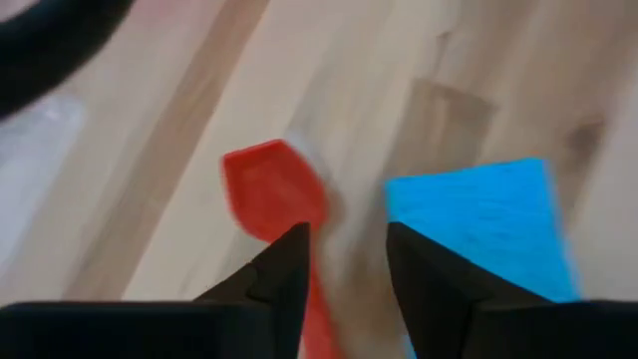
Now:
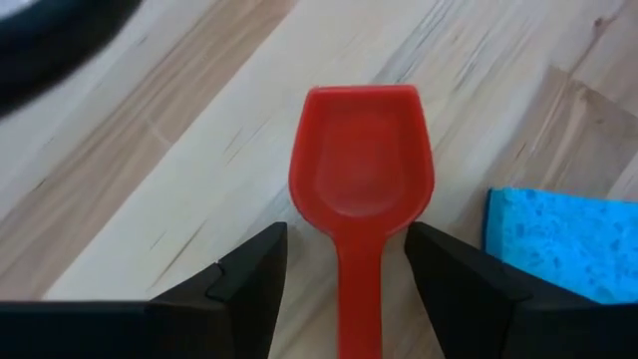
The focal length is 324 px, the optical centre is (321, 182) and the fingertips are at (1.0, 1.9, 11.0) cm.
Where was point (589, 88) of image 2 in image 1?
[446, 87]
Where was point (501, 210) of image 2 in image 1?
[388, 197]
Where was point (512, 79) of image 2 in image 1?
[390, 95]
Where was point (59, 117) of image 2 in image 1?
[88, 211]
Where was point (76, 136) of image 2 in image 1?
[101, 221]
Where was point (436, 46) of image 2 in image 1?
[330, 87]
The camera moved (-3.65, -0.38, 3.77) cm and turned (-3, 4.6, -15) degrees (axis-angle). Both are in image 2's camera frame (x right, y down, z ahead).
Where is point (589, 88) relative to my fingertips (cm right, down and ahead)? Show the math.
Same point in image 1: (446, 87)
Lens distortion: small
Without the rotation = (446, 87) rotated by (3, -4.6, 15) degrees = (441, 104)
Shift in x = 441 - 589 = -148 px
Pixels from centre = 441 - 321 = 120 px
Depth = (focal length · move right - pixels from centre · move ahead) / shift = (324 · (-3.65) - 120 · 3.77) / (-148) = (-1182.6 - 452.4) / (-148) = -1635 / (-148) = 11.0 cm
Right of the camera = (x - centre x) · depth / focal length = (589 - 321) · 11.0 / 324 = 9.1 cm
Down from the camera = (y - centre y) · depth / focal length = (88 - 182) · 11.0 / 324 = -3.2 cm
From the fingertips = (right, down, depth) - fingertips = (9.1, -3.2, 11.0) - (1.0, 1.9, 11.0) = (8.1, -5.1, 0.0) cm
Would the fingertips close on that exact spot? no
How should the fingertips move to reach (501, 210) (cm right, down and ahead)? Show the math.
Same point in image 1: (388, 197)
Lens distortion: small
Without the rotation = (388, 197) rotated by (3, -4.6, 15) degrees = (358, 193)
Shift in x = 358 - 501 = -143 px
Pixels from centre = 358 - 321 = 37 px
Depth = (focal length · move right - pixels from centre · move ahead) / shift = (324 · (-3.65) - 37 · 3.77) / (-143) = (-1182.6 - 139.49) / (-143) = -1322.09 / (-143) = 9.2 cm
Right of the camera = (x - centre x) · depth / focal length = (501 - 321) · 9.2 / 324 = 5.1 cm
Down from the camera = (y - centre y) · depth / focal length = (210 - 182) · 9.2 / 324 = 0.8 cm
From the fingertips = (right, down, depth) - fingertips = (5.1, 0.8, 9.2) - (1.0, 1.9, 11.0) = (4.1, -1.1, -1.8) cm
Would the fingertips close on that exact spot? maybe
